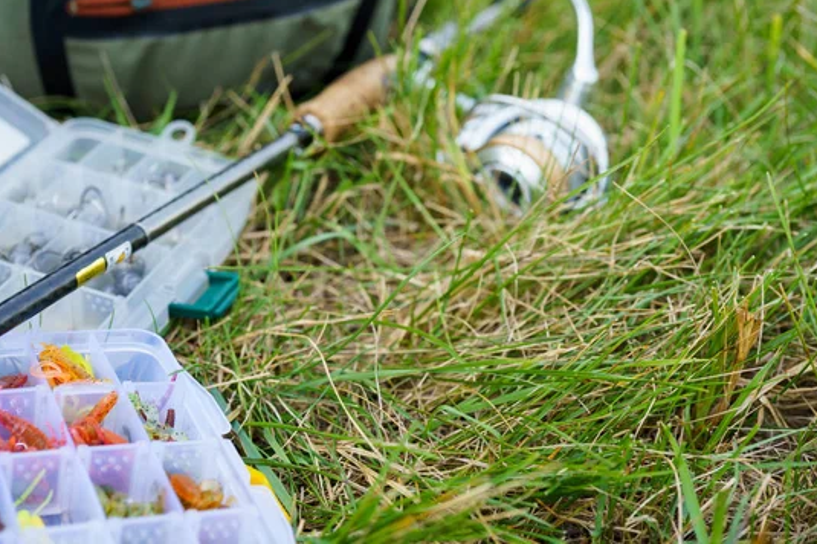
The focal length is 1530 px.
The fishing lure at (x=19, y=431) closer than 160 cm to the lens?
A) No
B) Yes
B
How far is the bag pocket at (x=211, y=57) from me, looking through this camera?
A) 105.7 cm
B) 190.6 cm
A
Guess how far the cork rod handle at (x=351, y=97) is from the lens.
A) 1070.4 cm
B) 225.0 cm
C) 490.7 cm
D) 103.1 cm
D
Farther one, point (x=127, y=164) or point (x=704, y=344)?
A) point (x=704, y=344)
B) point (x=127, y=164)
B
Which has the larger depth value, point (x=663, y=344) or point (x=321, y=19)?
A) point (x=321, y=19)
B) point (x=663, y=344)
A
